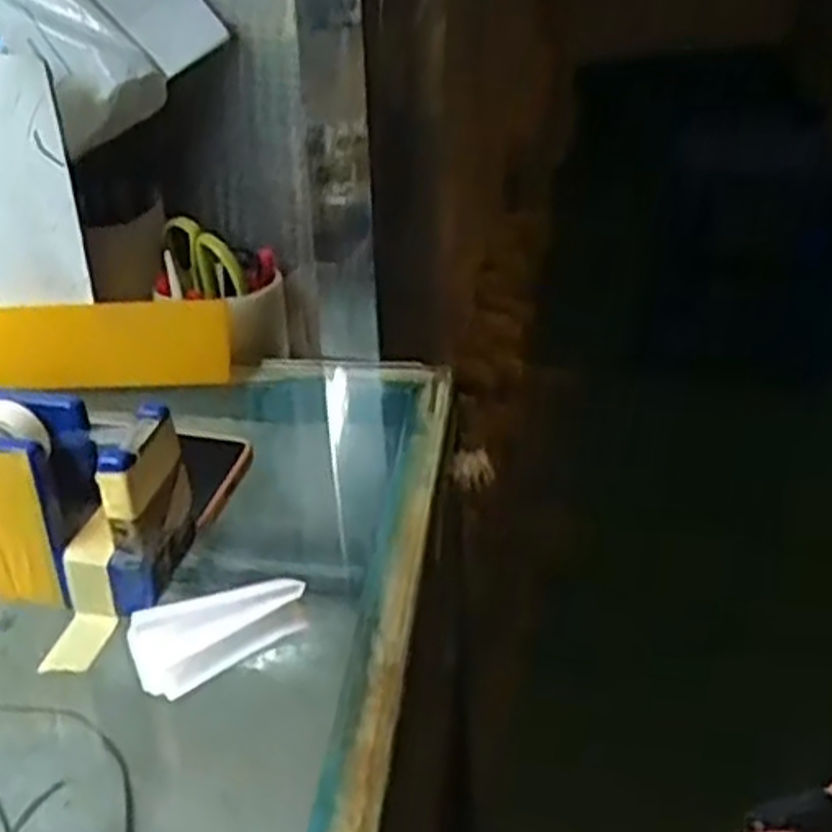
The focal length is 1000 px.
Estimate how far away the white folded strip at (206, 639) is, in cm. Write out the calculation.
Endpoints: (133, 661), (306, 618)
True size ≈ 6.8 cm
Size in the image = sqrt((306 - 133)^2 + (661 - 618)^2) = 178 px
Distance from the camera = focal length * true size / size in the image = 1000 * 6.8 / 178 = 38.2 cm
